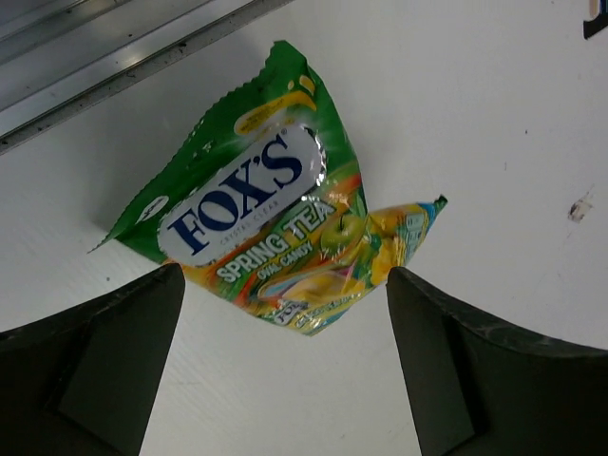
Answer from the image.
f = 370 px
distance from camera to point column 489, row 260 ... 0.327 metres.
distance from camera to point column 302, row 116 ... 0.153 metres.
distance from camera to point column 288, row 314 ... 0.218 metres.
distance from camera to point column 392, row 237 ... 0.184 metres.
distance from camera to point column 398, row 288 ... 0.133 metres.
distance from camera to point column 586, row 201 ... 0.354 metres.
